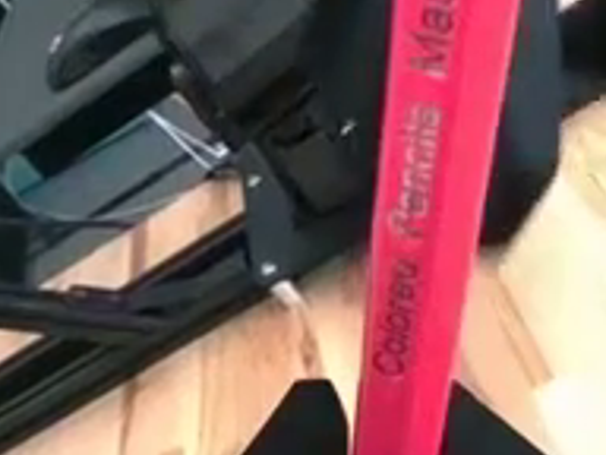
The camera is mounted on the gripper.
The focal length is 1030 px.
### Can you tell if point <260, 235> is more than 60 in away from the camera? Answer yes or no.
no

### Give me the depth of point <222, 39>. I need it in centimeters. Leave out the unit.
51.8

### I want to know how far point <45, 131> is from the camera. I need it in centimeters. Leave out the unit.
92.1

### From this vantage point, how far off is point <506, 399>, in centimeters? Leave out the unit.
43.6

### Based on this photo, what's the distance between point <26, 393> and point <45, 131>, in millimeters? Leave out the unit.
340

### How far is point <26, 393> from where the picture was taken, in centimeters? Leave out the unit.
64.8

